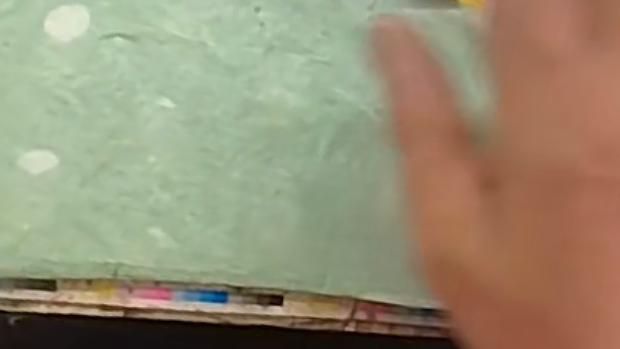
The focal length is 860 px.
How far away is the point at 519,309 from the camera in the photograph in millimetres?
214

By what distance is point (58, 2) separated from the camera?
31.7 centimetres

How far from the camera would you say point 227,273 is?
1.007 feet

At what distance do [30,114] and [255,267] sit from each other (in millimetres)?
96

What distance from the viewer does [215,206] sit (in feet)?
1.01

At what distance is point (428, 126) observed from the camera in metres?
0.23

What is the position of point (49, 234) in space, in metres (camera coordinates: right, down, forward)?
(-0.089, 0.021, 0.307)

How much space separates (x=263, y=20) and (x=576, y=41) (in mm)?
143

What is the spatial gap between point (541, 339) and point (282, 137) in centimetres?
13.1

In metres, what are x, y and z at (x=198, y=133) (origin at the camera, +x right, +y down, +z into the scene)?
(-0.039, -0.015, 0.313)

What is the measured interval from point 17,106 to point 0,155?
1.8 cm

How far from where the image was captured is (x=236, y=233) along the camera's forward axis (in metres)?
0.31

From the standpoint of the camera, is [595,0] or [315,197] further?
[315,197]

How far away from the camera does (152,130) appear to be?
312 millimetres

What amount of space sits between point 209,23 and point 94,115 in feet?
0.17

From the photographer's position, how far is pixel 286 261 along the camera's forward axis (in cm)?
30.8

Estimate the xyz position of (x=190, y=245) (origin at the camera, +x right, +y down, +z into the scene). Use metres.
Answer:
(-0.042, 0.024, 0.307)

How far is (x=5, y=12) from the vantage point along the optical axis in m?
0.32

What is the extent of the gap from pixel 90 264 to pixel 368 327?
0.10 m

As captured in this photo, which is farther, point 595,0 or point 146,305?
point 146,305
